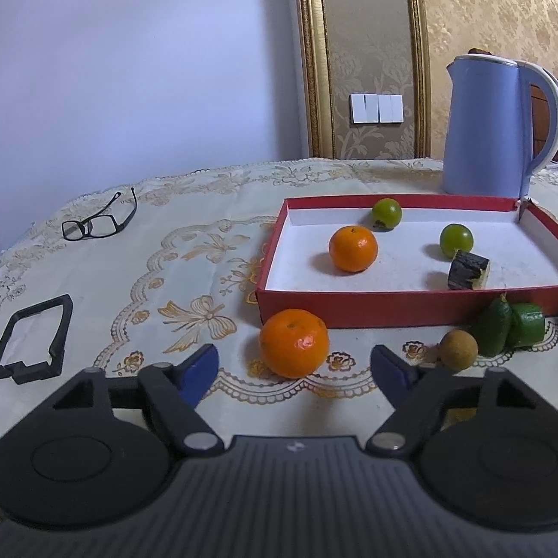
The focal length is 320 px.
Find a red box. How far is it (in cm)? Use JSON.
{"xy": [546, 268], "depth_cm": 26.1}
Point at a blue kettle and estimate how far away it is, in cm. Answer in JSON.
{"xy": [489, 157], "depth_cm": 37.8}
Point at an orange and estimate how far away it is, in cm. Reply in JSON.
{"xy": [293, 338], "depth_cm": 18.3}
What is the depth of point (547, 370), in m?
0.165
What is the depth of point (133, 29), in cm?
65.7
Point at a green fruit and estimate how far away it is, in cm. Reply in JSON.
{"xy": [455, 237], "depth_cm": 27.9}
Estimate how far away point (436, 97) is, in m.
0.895
